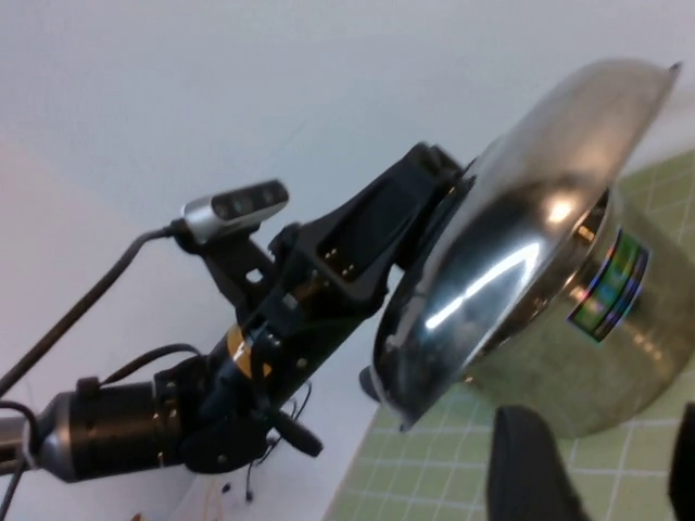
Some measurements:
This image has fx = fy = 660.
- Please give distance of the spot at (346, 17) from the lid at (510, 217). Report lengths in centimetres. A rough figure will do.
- 46 cm
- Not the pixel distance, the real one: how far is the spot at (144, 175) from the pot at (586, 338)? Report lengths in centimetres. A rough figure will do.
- 75 cm
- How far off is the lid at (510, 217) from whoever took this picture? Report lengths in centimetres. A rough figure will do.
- 29 cm
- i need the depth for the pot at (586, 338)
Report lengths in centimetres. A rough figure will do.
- 46 cm
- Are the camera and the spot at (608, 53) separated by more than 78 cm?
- nope
